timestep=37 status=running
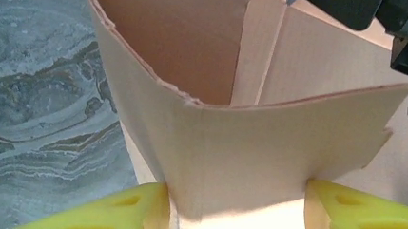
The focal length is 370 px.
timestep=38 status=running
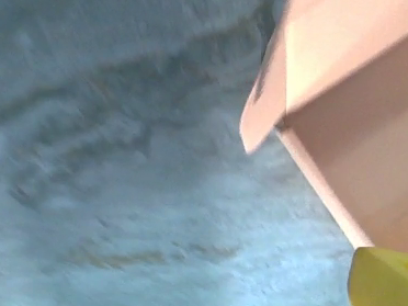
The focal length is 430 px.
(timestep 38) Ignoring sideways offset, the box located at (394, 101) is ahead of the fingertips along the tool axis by 19.1 cm.
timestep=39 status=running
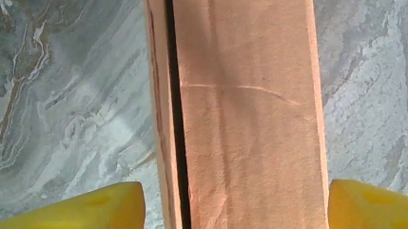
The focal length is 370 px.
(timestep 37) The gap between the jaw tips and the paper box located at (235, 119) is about 3.6 cm.
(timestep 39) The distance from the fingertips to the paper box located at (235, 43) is 4.1 cm.
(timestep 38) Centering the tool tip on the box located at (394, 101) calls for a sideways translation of 15.6 cm to the right.
